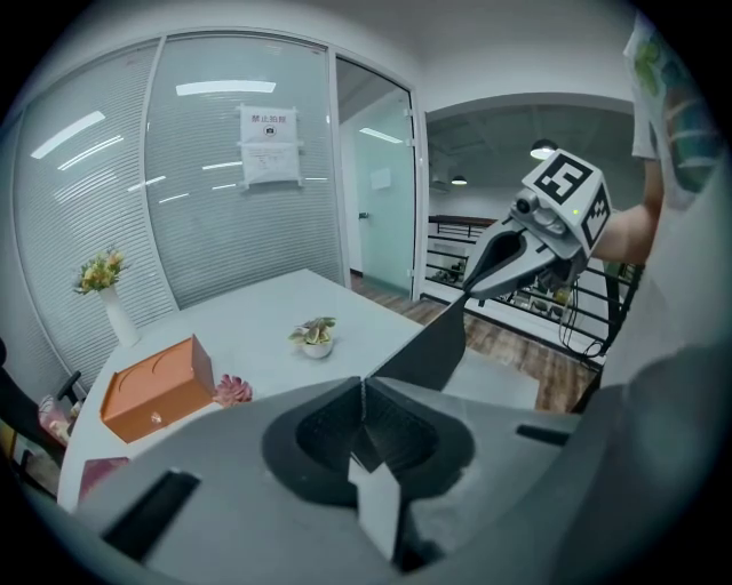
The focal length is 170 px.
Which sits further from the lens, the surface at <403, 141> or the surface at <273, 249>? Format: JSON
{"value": "surface at <403, 141>"}
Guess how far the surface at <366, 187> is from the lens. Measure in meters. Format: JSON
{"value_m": 2.03}
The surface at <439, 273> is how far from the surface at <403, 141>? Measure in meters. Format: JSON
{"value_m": 1.65}
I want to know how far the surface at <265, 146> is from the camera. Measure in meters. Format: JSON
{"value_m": 0.69}
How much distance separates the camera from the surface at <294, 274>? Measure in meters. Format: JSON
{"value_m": 0.84}
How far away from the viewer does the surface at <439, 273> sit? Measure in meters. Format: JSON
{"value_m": 2.20}
